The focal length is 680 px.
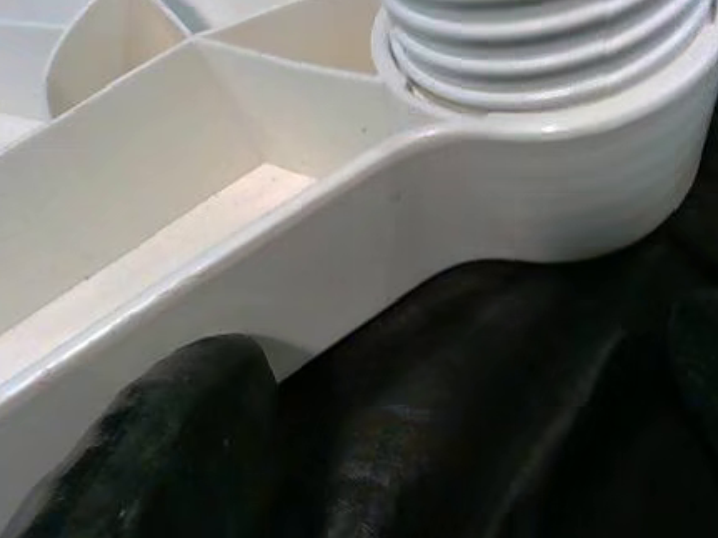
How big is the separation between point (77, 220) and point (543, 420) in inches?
4.18

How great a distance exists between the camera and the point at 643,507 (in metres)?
0.088

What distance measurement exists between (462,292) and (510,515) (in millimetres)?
38

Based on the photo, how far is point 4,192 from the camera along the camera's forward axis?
5.49 inches

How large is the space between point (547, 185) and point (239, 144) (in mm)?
82

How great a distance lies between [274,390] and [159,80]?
0.263ft

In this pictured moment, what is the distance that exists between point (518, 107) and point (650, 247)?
0.043m

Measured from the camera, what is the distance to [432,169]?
98 mm

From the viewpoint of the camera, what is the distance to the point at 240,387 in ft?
0.278

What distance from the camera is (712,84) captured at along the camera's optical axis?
0.093 m

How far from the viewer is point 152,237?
0.157 m

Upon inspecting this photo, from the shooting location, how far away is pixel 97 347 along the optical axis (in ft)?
0.274

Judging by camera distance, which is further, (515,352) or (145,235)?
(145,235)

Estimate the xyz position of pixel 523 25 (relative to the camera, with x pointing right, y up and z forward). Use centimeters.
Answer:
(2.0, 2.9, 7.9)

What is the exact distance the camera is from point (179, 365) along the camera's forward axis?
0.081m

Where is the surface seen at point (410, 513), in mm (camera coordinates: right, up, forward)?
(7, -35, 95)

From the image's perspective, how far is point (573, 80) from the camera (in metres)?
0.085

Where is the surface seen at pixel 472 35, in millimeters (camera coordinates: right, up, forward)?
(14, 29, 82)

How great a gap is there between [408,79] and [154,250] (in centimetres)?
8.0

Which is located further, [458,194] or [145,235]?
[145,235]

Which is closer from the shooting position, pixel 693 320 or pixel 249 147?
pixel 693 320
